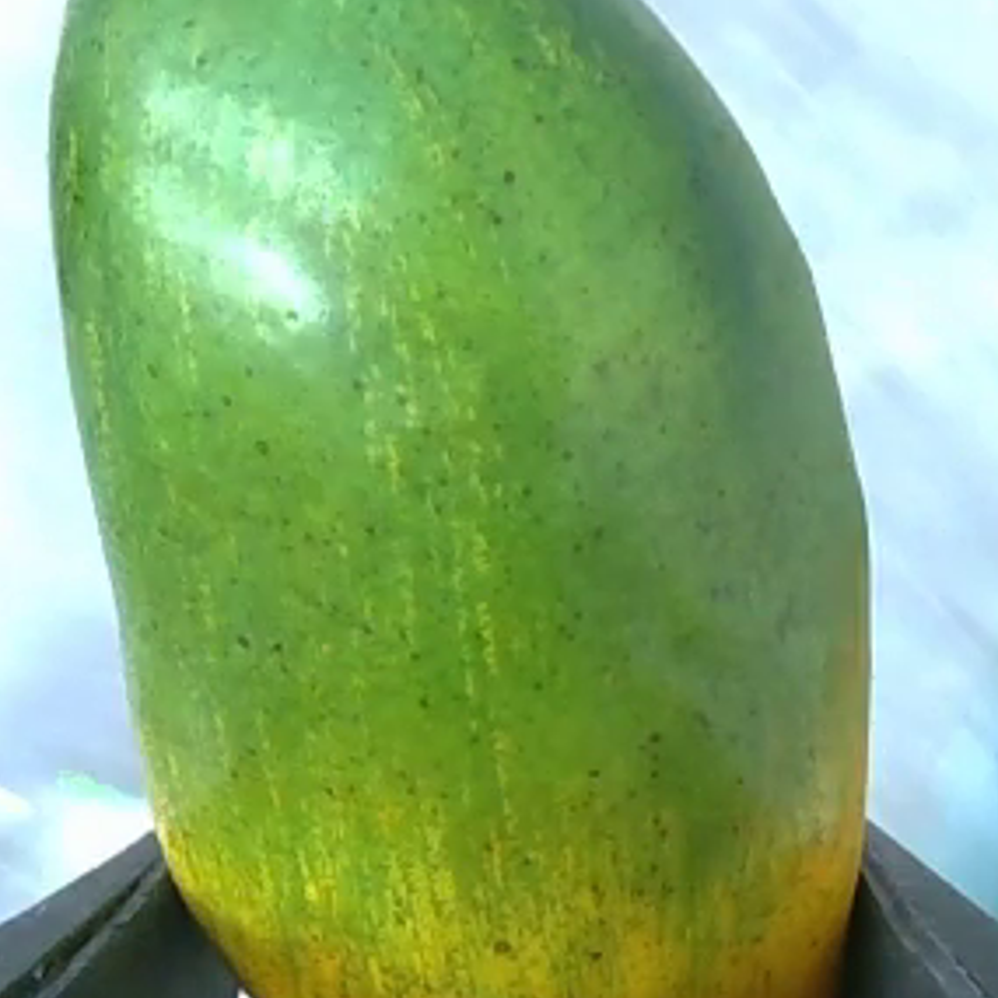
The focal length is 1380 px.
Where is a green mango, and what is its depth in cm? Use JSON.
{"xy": [477, 534], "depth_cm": 8.9}
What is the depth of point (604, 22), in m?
0.092
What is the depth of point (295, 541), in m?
0.091
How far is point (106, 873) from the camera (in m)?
0.120
